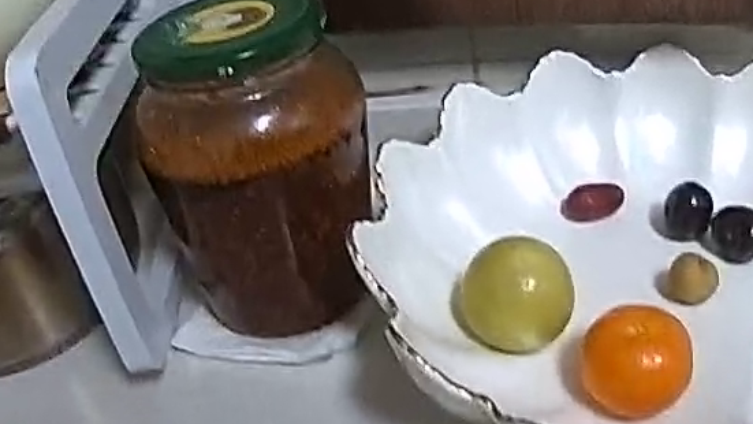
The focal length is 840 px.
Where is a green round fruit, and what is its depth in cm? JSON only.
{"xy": [514, 293], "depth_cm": 33.7}
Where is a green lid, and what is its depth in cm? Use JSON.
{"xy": [233, 38], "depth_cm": 31.8}
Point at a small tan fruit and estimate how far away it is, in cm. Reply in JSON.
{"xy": [692, 279], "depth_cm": 35.8}
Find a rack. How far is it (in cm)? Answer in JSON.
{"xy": [82, 148], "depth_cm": 31.1}
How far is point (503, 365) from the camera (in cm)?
34.6
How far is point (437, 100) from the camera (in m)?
0.47
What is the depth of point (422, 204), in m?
0.38
